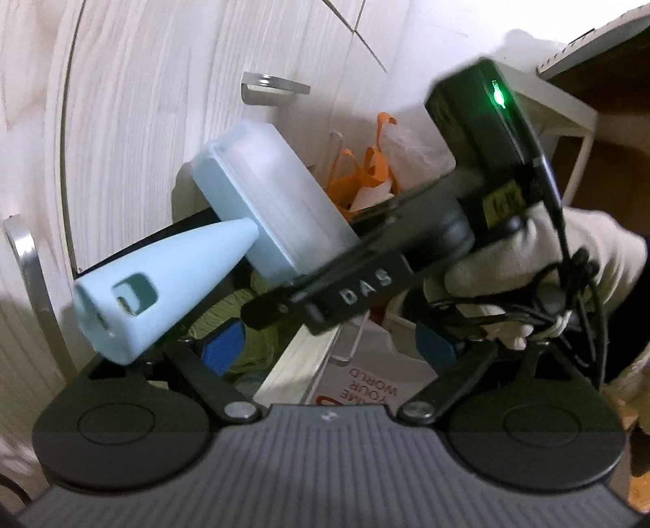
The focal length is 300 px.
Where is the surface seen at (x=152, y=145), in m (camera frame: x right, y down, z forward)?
(-0.114, -0.074, 0.161)

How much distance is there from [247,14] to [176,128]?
4.50 inches

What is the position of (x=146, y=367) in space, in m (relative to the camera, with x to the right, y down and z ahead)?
(-0.058, 0.034, 0.079)

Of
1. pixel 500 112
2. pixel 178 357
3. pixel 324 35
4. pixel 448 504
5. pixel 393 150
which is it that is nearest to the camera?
pixel 448 504

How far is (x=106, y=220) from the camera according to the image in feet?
0.47

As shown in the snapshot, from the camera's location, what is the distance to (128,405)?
0.179 feet

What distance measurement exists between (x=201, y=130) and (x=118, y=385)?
201 mm

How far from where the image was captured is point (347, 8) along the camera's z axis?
346 millimetres

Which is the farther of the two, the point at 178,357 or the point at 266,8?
the point at 266,8

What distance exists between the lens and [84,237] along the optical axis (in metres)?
0.13

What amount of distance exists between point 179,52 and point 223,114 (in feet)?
0.27

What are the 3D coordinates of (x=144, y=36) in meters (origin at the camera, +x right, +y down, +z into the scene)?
(-0.104, -0.125, 0.110)

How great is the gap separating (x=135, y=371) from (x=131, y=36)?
164 mm

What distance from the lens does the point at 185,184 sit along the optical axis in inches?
8.33

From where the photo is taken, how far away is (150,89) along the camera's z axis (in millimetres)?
137

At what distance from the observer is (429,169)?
62.1cm

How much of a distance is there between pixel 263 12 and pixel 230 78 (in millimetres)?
72

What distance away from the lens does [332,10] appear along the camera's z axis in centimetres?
30.8

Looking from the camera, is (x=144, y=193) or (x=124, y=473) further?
(x=144, y=193)

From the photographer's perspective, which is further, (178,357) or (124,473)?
(178,357)

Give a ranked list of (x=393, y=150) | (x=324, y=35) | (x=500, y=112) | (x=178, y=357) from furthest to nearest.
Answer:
1. (x=393, y=150)
2. (x=324, y=35)
3. (x=500, y=112)
4. (x=178, y=357)

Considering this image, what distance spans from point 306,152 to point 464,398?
1.429 feet

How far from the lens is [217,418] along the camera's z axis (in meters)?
0.06
